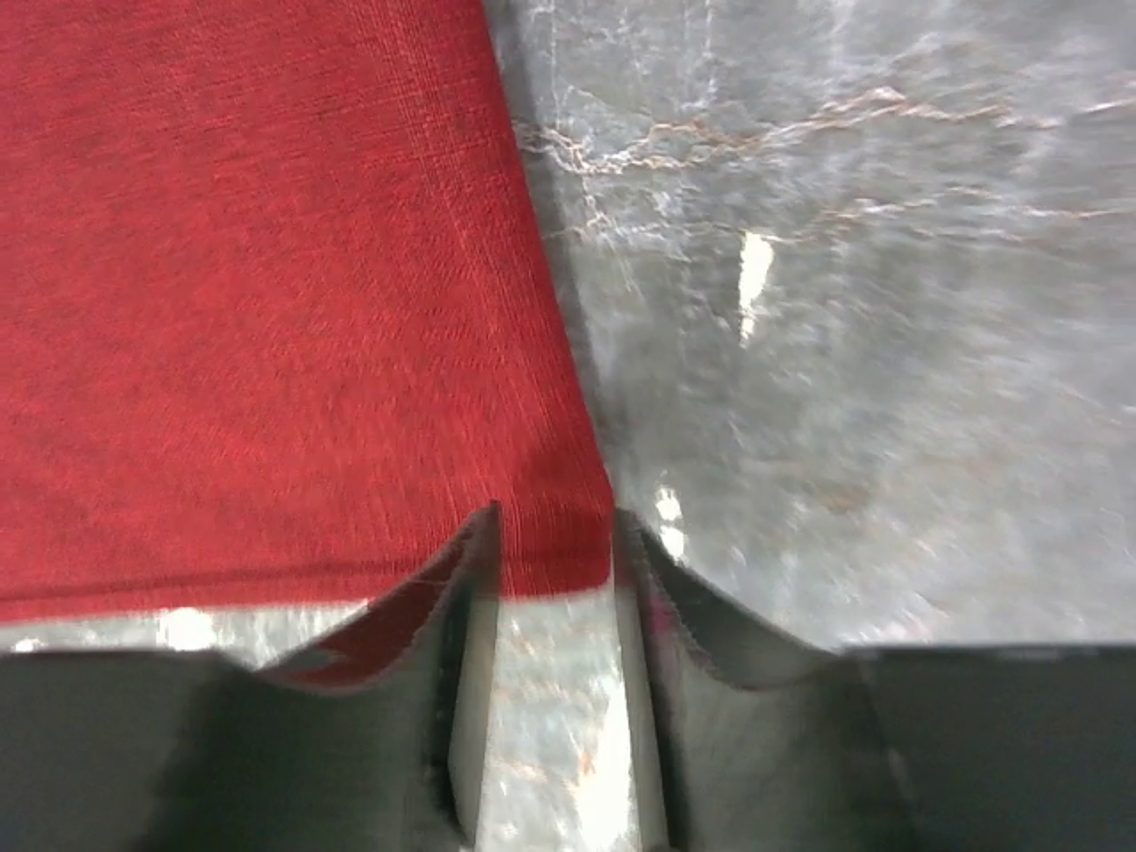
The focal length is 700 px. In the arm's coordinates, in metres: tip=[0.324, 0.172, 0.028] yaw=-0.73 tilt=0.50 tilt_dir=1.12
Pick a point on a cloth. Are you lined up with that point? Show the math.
Cloth: at (286, 355)
Spot straight below the gripper: (567, 488)
Gap right in the picture ≈ -0.065 m
Gap up in the picture ≈ 0.031 m
Picture right, in the arm's axes = (cos(yaw), sin(yaw)) = (cos(-0.73), sin(-0.73)) = (0.745, -0.667)
Picture up, in the arm's axes = (-sin(yaw), cos(yaw)) = (0.667, 0.745)
Move = gap right · picture right + gap up · picture up = -0.065 · (0.745, -0.667) + 0.031 · (0.667, 0.745) = (-0.028, 0.066) m
Goal = tip + move = (0.324, 0.172) + (-0.028, 0.066) = (0.296, 0.238) m
Distance to move = √((-0.028)² + 0.066²) = 0.072 m
Lined up (within 0.02 m)? 0.072 ≥ 0.02, so no
